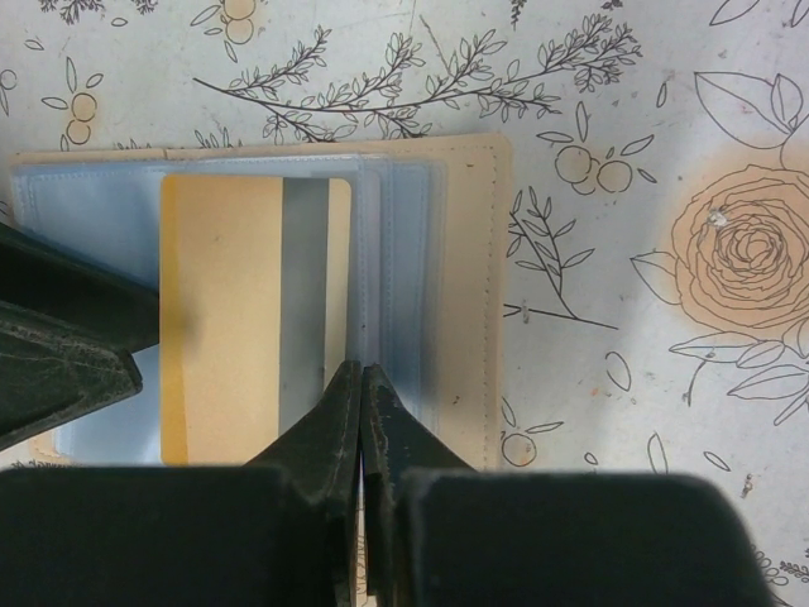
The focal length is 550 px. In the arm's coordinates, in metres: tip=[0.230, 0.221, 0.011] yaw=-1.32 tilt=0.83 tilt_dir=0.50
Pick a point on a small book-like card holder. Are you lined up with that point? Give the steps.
Small book-like card holder: at (470, 253)
Going straight down, the gripper lands at: (371, 370)
Error right in the picture: about 0.029 m
Error up in the picture: about 0.033 m
Picture right, in the arm's axes = (cos(yaw), sin(yaw)) = (cos(-1.32), sin(-1.32)) = (0.248, -0.969)
Picture up, in the arm's axes = (-sin(yaw), cos(yaw)) = (0.969, 0.248)
Move = error right * picture right + error up * picture up = 0.029 * (0.248, -0.969) + 0.033 * (0.969, 0.248) = (0.039, -0.020) m
New position = tip + move = (0.230, 0.221) + (0.039, -0.020) = (0.269, 0.201) m
Distance to move = sqrt(0.039^2 + (-0.020)^2) = 0.044 m
Lined up (within 0.02 m)? 0.044 >= 0.02, so no
